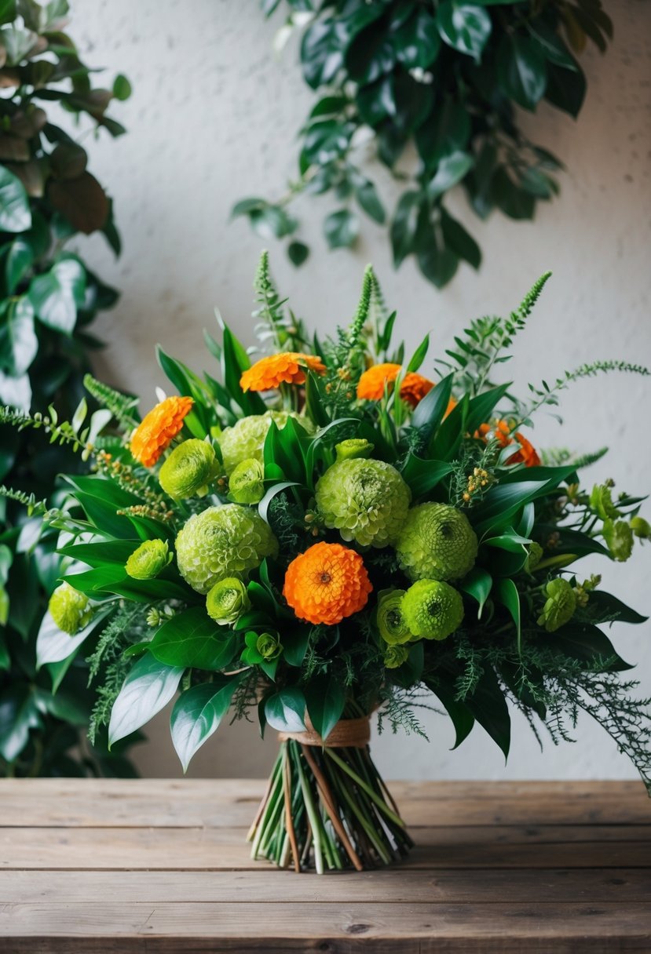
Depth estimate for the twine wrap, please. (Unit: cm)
95.7 centimeters
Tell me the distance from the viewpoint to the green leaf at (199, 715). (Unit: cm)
88.9 centimeters
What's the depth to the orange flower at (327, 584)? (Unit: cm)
85.3 centimeters
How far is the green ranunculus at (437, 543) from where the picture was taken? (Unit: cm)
86.7 centimeters
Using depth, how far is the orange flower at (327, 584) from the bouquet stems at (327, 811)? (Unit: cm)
21.2 centimeters
